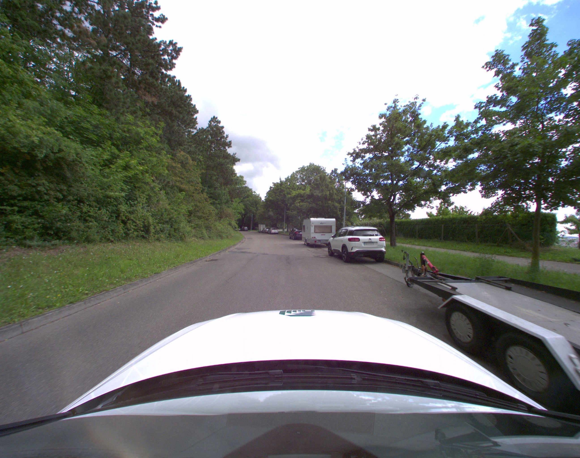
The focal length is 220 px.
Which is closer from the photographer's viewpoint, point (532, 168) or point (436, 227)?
point (532, 168)

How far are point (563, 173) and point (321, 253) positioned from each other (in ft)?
34.2

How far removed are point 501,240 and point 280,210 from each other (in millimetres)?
40545

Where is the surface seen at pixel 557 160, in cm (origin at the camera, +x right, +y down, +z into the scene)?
(766, -192, 631)

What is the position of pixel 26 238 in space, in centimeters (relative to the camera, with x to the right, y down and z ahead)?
(-717, 29, 582)

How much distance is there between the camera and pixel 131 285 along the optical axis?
18.5 ft

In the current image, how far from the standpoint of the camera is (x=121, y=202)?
8.91 m

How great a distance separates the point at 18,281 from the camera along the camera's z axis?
4416 millimetres

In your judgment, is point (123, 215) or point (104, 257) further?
point (123, 215)

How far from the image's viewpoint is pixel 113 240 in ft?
27.7

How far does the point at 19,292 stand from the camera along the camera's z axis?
4004 millimetres

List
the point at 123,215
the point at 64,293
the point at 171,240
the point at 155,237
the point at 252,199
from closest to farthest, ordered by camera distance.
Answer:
the point at 64,293, the point at 123,215, the point at 155,237, the point at 171,240, the point at 252,199

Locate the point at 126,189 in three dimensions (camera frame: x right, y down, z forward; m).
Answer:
(-6.87, -1.55, 8.88)

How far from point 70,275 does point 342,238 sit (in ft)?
30.9

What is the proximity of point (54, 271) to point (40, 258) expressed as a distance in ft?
2.53

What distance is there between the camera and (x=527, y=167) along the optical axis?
20.1 feet

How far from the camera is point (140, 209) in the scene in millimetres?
9249

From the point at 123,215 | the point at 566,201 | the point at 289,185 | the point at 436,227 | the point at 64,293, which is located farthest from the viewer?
the point at 289,185

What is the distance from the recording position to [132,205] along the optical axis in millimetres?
9488

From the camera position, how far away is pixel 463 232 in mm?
17954

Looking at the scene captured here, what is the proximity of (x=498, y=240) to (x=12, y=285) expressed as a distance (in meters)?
22.6

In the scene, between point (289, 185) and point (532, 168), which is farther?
point (289, 185)

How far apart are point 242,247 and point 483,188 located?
616 inches
